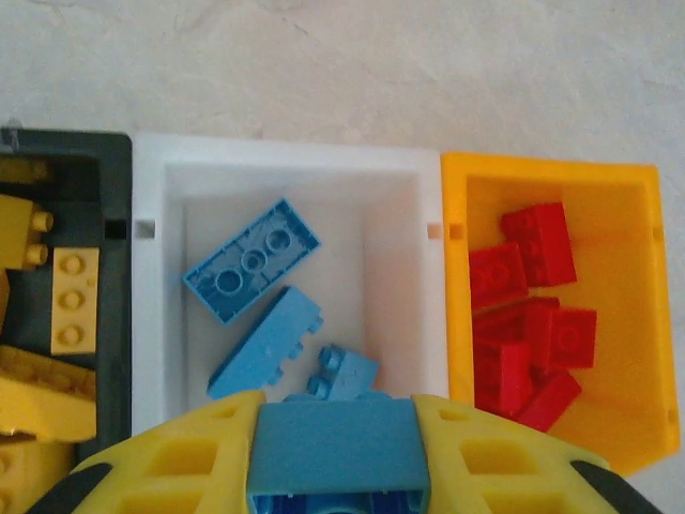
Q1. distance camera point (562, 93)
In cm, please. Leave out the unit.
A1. 29.0

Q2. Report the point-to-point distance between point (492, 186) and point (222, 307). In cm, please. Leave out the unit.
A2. 14.4

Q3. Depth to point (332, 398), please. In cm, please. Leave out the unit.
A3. 20.7

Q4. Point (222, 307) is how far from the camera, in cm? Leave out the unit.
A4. 20.8

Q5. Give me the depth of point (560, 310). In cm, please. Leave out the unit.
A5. 21.8

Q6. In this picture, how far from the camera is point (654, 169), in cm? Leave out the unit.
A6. 20.6

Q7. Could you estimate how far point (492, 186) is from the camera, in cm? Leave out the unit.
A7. 20.0

